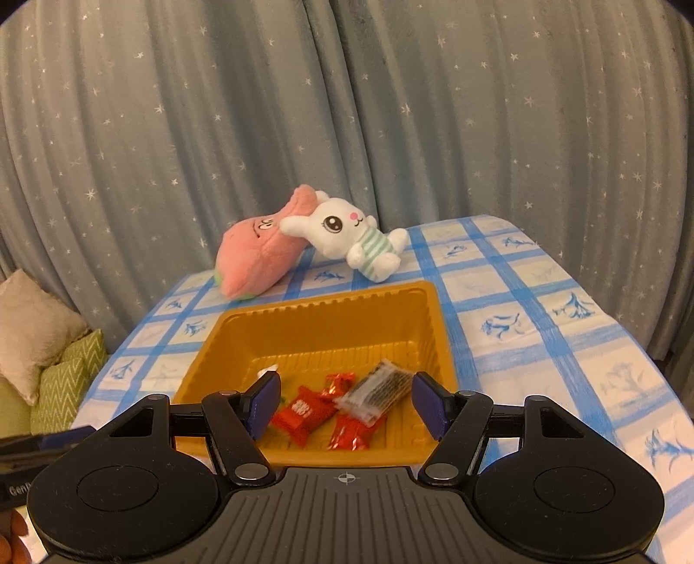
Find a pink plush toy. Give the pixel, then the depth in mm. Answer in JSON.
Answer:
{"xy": [256, 256], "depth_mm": 512}

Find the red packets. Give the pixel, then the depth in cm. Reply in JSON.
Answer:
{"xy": [304, 412], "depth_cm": 29.5}

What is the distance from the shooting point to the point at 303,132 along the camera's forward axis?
595 millimetres

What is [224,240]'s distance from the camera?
55.1cm

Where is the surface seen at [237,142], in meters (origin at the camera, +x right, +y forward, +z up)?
(-0.255, 0.667, 0.371)

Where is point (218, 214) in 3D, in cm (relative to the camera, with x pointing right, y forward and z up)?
(-31.8, 74.8, 21.4)

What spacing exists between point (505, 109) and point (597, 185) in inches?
15.04

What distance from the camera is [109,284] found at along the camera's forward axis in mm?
852

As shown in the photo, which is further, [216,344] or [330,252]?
[330,252]

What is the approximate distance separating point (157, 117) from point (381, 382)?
77.4cm

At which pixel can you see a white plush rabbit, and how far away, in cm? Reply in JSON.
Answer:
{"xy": [347, 243], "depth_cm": 48.0}

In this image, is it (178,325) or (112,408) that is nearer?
(112,408)

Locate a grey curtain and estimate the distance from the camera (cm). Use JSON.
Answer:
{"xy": [347, 130], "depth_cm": 61.9}

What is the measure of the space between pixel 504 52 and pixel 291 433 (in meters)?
0.82

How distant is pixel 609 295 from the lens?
2.756 feet

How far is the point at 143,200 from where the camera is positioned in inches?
28.33

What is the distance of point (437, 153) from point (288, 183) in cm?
37.2

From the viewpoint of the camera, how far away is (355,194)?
2.287 ft

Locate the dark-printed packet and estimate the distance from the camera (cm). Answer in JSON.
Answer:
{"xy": [377, 391], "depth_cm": 28.8}

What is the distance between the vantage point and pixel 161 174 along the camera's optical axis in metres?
0.68

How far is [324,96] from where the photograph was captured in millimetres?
566

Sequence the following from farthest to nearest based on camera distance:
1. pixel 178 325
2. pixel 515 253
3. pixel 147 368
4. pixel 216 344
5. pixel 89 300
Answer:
pixel 89 300 → pixel 178 325 → pixel 515 253 → pixel 147 368 → pixel 216 344
